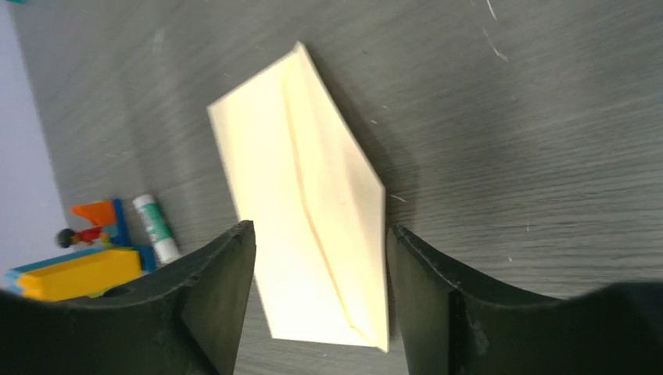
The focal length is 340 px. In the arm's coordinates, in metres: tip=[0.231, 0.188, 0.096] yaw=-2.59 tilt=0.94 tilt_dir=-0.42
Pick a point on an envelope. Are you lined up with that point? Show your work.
Envelope: pixel (307, 189)
Where the gripper would land if it went straight down: (400, 205)
Offset right in the image ≈ -0.075 m
Offset up in the image ≈ 0.004 m
Image right, in the arm's axes = (cos(yaw), sin(yaw)) = (cos(-2.59), sin(-2.59)) = (-0.852, -0.524)
Image up, in the arm's axes = (-sin(yaw), cos(yaw)) = (0.524, -0.852)
Move = offset right × image right + offset up × image up = -0.075 × (-0.852, -0.524) + 0.004 × (0.524, -0.852) = (0.066, 0.036) m
New position = tip + move = (0.231, 0.188) + (0.066, 0.036) = (0.297, 0.224) m
Length of the move = √(0.066² + 0.036²) = 0.075 m
Lined up (within 0.02 m)? 0.075 ≥ 0.02, so no
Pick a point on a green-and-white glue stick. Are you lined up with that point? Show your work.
Green-and-white glue stick: pixel (162, 240)
Where the gripper would land if it went straight down: (400, 205)
Offset right in the image ≈ -0.275 m
Offset up in the image ≈ -0.068 m
Image right, in the arm's axes = (cos(yaw), sin(yaw)) = (cos(-2.59), sin(-2.59)) = (-0.852, -0.524)
Image up, in the arm's axes = (-sin(yaw), cos(yaw)) = (0.524, -0.852)
Move = offset right × image right + offset up × image up = -0.275 × (-0.852, -0.524) + (-0.068) × (0.524, -0.852) = (0.199, 0.202) m
New position = tip + move = (0.231, 0.188) + (0.199, 0.202) = (0.430, 0.390) m
Length of the move = √(0.199² + 0.202²) = 0.284 m
Lined up (within 0.02 m)? 0.284 ≥ 0.02, so no
